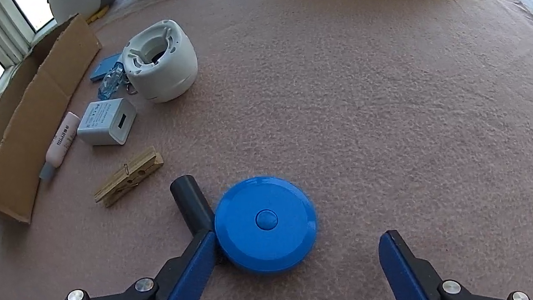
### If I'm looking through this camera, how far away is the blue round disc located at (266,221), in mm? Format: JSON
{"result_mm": 117}

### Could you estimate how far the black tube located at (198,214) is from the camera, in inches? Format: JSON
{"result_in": 5.1}

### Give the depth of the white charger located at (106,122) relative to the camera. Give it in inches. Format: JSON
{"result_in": 6.2}

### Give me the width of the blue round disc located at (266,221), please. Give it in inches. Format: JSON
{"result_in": 1.9}

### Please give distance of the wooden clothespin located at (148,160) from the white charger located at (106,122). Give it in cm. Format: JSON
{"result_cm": 5.7}

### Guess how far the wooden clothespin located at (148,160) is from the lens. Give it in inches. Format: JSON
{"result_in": 5.9}

